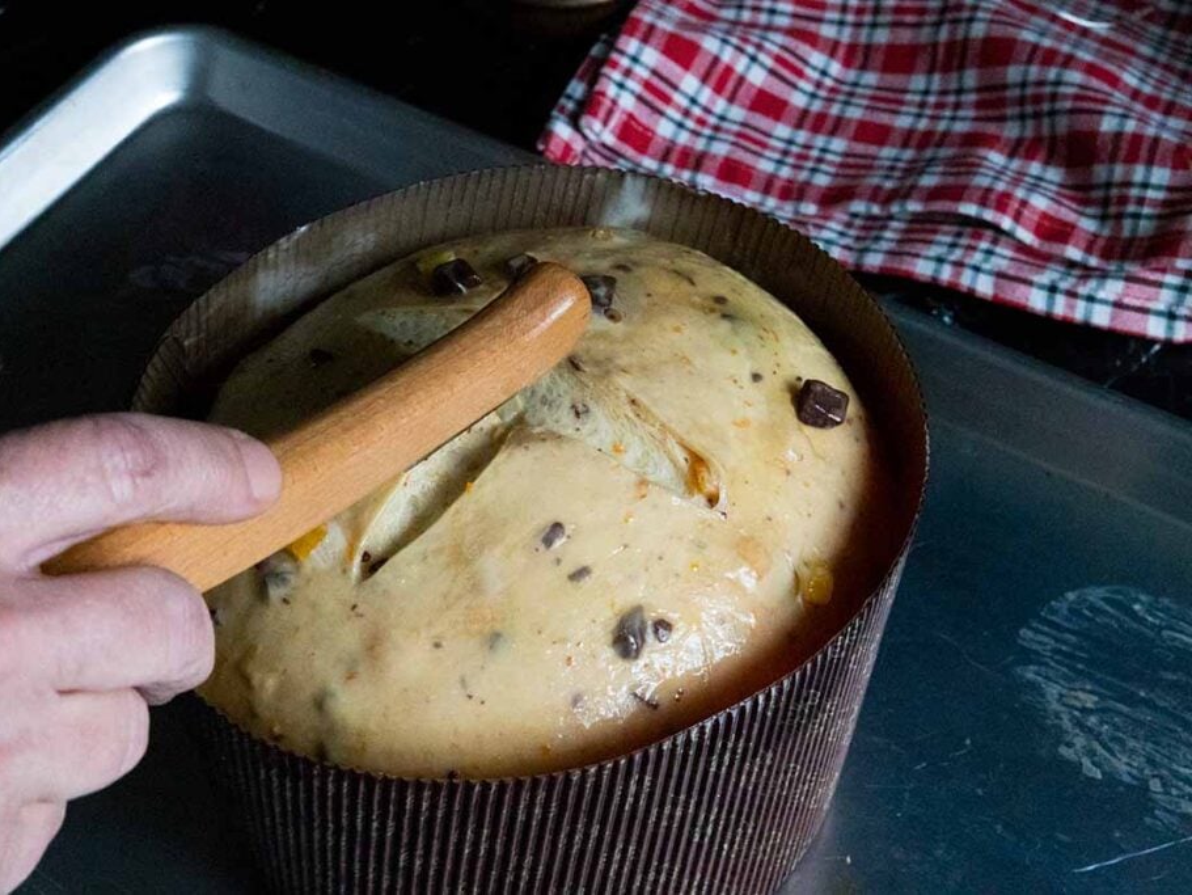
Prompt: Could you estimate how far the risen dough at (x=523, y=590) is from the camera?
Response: Roughly 51.8 centimeters from the viewpoint.

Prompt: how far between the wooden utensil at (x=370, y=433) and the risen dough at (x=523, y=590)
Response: Best guess: 5.6 centimeters.

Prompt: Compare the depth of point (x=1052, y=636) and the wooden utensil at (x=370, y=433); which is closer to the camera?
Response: The wooden utensil at (x=370, y=433) is closest.

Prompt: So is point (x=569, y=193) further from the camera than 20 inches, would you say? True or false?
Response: true

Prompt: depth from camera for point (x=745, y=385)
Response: Close to 56.1 centimeters.

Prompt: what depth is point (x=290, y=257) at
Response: Approximately 61.2 centimeters.

